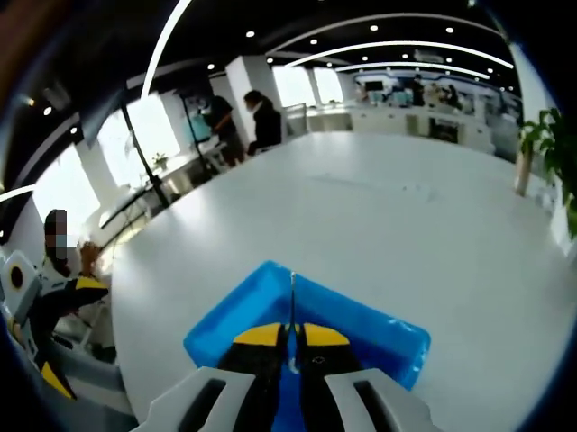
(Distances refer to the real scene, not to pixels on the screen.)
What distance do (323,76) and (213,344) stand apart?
250.91 inches

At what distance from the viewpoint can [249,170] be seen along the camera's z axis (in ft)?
2.228

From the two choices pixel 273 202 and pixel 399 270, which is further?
pixel 273 202

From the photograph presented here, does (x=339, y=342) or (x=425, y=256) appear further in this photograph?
(x=425, y=256)

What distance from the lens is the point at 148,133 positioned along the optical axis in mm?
2682

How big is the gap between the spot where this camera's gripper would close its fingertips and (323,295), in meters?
0.036

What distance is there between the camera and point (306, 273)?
0.239 metres

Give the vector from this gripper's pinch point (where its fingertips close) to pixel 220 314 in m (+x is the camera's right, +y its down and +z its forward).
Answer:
(-0.070, 0.018, 0.033)

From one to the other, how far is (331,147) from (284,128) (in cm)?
92.0

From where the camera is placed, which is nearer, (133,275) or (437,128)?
(133,275)

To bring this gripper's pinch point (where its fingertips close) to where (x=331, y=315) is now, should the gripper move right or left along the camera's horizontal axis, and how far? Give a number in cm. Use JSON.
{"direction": "right", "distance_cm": 3.3}

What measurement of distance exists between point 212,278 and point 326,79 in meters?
6.341

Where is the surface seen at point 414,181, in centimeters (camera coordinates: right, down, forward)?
(27.9, -11.1, 35.7)

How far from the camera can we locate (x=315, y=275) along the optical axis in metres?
0.232

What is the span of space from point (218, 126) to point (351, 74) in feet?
17.317

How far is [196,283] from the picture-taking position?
266mm

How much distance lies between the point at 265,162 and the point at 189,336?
2.230 feet

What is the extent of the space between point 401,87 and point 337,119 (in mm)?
2623

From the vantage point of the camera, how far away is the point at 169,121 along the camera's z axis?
2905 millimetres

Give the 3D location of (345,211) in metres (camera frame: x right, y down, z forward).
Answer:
(0.097, -0.034, 0.327)

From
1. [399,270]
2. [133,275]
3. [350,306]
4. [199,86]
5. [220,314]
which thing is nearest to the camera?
[350,306]

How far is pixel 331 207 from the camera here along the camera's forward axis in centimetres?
34.7

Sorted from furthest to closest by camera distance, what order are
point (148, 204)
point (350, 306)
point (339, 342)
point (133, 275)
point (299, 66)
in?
1. point (299, 66)
2. point (148, 204)
3. point (133, 275)
4. point (350, 306)
5. point (339, 342)

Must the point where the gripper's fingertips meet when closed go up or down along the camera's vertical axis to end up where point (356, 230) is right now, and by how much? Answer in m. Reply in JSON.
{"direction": "up", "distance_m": 0.061}

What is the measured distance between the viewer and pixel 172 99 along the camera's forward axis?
273.5cm

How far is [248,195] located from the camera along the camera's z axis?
482 millimetres

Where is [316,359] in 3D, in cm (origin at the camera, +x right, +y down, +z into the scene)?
(1.0, 5.2, 6.3)
